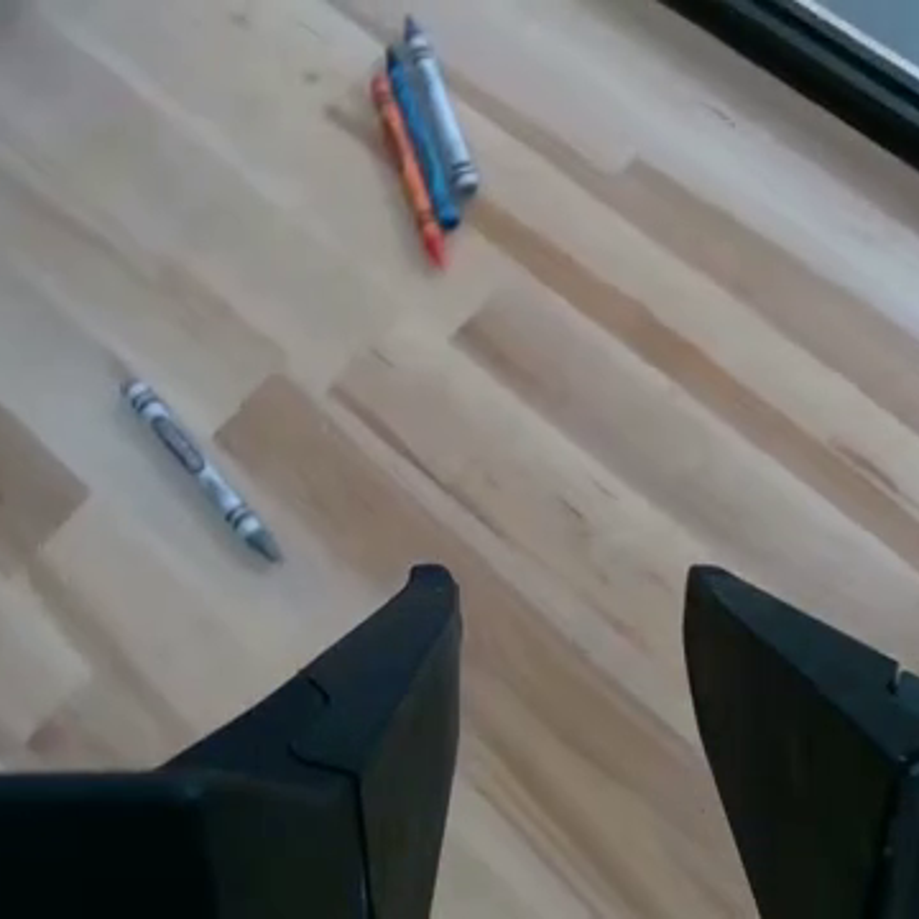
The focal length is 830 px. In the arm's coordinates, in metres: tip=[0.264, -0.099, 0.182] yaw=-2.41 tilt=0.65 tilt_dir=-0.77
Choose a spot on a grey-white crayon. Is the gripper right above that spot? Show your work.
Grey-white crayon: pixel (146, 404)
Going straight down, the gripper lands at: (566, 666)
Offset right in the picture ~ -0.162 m
Offset up in the picture ~ 0.100 m
Picture right, in the arm's axes = (cos(yaw), sin(yaw)) = (cos(-2.41), sin(-2.41)) = (-0.744, -0.668)
Picture up, in the arm's axes = (-sin(yaw), cos(yaw)) = (0.668, -0.744)
Move = offset right * picture right + offset up * picture up = -0.162 * (-0.744, -0.668) + 0.100 * (0.668, -0.744) = (0.187, 0.034) m
New position = tip + move = (0.264, -0.099) + (0.187, 0.034) = (0.451, -0.065) m
Distance to move = sqrt(0.187**2 + 0.034**2) = 0.190 m
Lined up (within 0.02 m)? 0.190 >= 0.02, so no
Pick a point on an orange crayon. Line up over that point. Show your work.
Orange crayon: pixel (419, 200)
Going straight down, the gripper lands at: (566, 666)
Offset right in the picture ~ -0.055 m
Offset up in the picture ~ 0.185 m
Picture right, in the arm's axes = (cos(yaw), sin(yaw)) = (cos(-2.41), sin(-2.41)) = (-0.744, -0.668)
Picture up, in the arm's axes = (-sin(yaw), cos(yaw)) = (0.668, -0.744)
Move = offset right * picture right + offset up * picture up = -0.055 * (-0.744, -0.668) + 0.185 * (0.668, -0.744) = (0.165, -0.101) m
New position = tip + move = (0.264, -0.099) + (0.165, -0.101) = (0.429, -0.200) m
Distance to move = sqrt(0.165**2 + (-0.101)**2) = 0.193 m
Lined up before moving (within 0.02 m)? 0.193 >= 0.02, so no
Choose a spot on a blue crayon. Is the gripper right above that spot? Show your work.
Blue crayon: pixel (425, 141)
Going straight down, the gripper lands at: (566, 666)
Offset right in the picture ~ -0.054 m
Offset up in the picture ~ 0.214 m
Picture right, in the arm's axes = (cos(yaw), sin(yaw)) = (cos(-2.41), sin(-2.41)) = (-0.744, -0.668)
Picture up, in the arm's axes = (-sin(yaw), cos(yaw)) = (0.668, -0.744)
Move = offset right * picture right + offset up * picture up = -0.054 * (-0.744, -0.668) + 0.214 * (0.668, -0.744) = (0.183, -0.123) m
New position = tip + move = (0.264, -0.099) + (0.183, -0.123) = (0.447, -0.222) m
Distance to move = sqrt(0.183**2 + (-0.123)**2) = 0.220 m
Lined up (within 0.02 m)? 0.220 >= 0.02, so no
